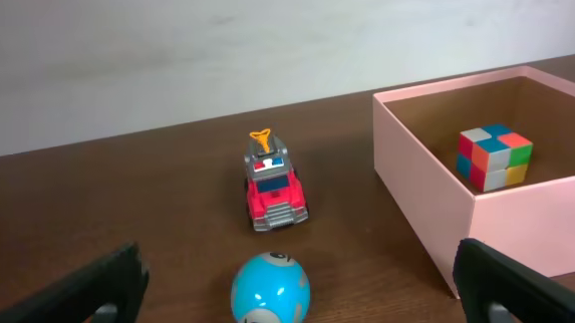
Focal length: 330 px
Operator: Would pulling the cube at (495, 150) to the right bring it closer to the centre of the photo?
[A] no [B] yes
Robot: [A]
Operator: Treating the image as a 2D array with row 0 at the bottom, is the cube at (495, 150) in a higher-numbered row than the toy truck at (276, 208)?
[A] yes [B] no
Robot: [A]
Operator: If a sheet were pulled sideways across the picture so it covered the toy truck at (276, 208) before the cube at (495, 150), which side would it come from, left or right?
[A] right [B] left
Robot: [B]
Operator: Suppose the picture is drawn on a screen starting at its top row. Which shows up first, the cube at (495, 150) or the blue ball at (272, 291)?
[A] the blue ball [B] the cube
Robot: [B]
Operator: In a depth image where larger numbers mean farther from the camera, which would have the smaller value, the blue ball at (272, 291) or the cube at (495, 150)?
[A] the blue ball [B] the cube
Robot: [A]
